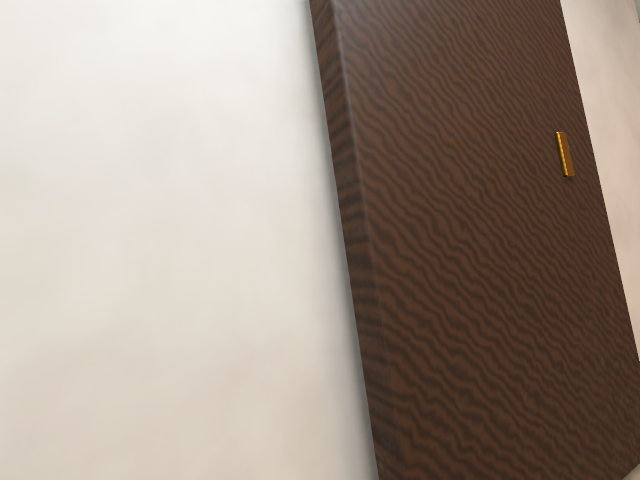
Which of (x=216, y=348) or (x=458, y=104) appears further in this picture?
(x=458, y=104)

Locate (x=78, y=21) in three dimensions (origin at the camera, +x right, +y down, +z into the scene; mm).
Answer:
(-525, -475, 699)

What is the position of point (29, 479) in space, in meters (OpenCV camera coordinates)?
(-0.509, 0.420, 0.563)

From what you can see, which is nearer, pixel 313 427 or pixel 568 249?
pixel 313 427

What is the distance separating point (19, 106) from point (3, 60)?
0.095m

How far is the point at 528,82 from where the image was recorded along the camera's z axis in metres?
1.217

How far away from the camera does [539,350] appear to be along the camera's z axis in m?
1.017

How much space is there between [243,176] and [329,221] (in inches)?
10.41

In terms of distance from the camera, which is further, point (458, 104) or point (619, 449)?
point (619, 449)

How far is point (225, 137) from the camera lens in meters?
0.810

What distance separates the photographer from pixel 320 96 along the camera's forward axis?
959mm

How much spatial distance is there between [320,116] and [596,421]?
4.515ft

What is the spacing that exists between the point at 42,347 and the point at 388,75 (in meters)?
1.005

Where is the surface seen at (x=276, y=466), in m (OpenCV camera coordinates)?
(-0.102, 0.530, 0.753)

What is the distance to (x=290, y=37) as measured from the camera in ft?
3.087

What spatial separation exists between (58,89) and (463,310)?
109.0 cm

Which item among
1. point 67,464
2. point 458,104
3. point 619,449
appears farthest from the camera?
point 619,449

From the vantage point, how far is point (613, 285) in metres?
1.289

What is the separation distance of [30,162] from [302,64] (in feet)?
2.317

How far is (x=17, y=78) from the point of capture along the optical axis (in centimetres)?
63.6

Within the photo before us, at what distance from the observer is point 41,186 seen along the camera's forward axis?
62.9 cm

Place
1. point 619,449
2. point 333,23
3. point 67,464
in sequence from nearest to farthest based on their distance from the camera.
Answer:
point 67,464, point 333,23, point 619,449

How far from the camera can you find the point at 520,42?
123.2cm
